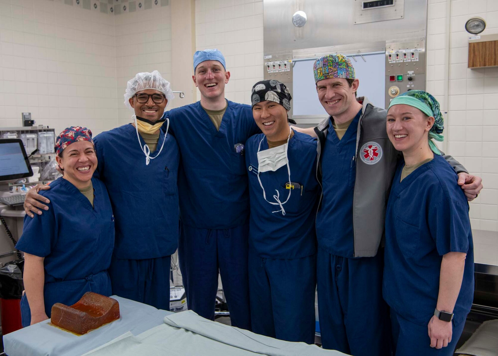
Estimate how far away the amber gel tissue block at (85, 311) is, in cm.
143.8
